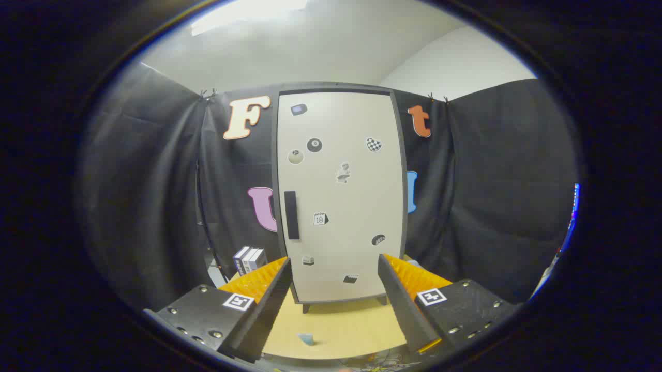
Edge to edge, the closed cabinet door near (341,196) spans 13.5 inches.
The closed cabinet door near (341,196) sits 17.2 inches from the camera.
